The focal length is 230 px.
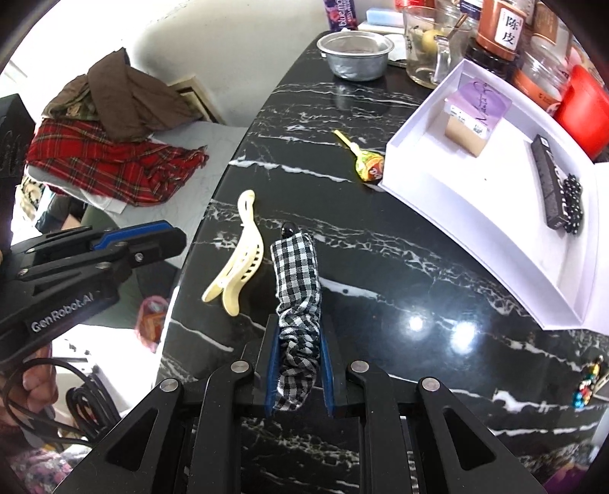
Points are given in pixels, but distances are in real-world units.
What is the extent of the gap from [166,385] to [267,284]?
141 millimetres

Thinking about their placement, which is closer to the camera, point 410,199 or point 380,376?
point 380,376

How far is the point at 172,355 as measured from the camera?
204 millimetres

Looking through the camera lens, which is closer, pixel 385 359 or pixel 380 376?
pixel 380 376

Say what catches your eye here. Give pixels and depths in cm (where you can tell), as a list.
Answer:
- long black bar (544, 182)
- cream hair clip (247, 254): 18.5 cm
- lollipop (367, 167): 18.0 cm
- small purple-topped carton (467, 121): 13.9 cm
- metal bowl (355, 53)
- white box (475, 212): 12.2 cm

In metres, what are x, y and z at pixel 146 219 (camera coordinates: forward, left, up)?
(0.607, 0.475, 0.124)

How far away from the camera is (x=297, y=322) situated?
0.103 meters

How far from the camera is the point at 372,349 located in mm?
167

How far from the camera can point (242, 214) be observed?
209 mm

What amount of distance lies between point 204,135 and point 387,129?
67.7 cm

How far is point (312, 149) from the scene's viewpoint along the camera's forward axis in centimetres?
22.4

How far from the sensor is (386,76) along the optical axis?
233 millimetres

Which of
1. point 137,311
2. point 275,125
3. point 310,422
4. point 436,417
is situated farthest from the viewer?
point 137,311

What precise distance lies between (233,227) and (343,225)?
0.105m

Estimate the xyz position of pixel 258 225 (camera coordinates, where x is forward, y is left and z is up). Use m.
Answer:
(0.216, 0.039, 0.032)

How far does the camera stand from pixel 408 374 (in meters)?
0.154

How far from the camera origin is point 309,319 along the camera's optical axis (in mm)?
105

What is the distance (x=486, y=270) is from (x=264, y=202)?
0.709 ft
